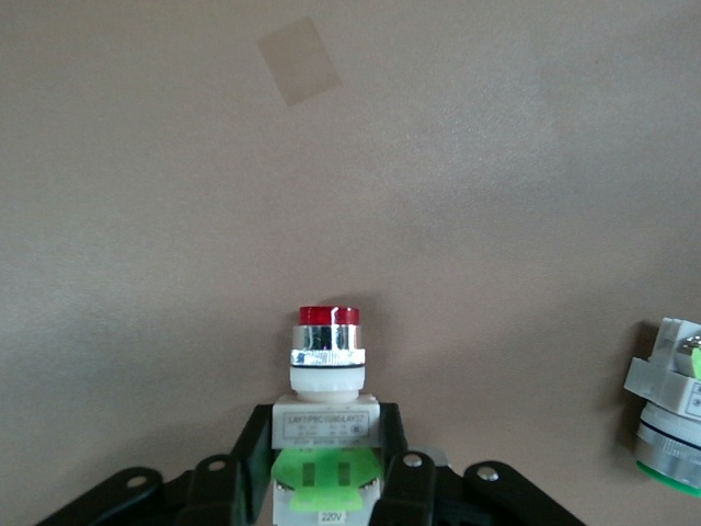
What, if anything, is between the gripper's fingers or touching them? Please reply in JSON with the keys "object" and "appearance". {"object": "push button or indicator light unit", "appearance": "red cap, silver metal ring, white body with a bright green part at the base"}
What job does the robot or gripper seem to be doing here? Picking up or placing an electrical button or indicator light
Quick one: depth of the button at (326, 378)? 154 mm
how far is it the button at (326, 378) to pixel (274, 422) 25 mm
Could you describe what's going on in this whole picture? A black gripper at the bottom of the view has a red-capped electrical button or indicator light between its fingers, above a plain beige-grey surface. A similar white unit with a silver ring and a green cap lies at the right edge, partly cut off. Near the top there is a slightly darker four-sided patch on the surface.
From where this photo was taken, how far away is pixel (210, 50)? 167 mm
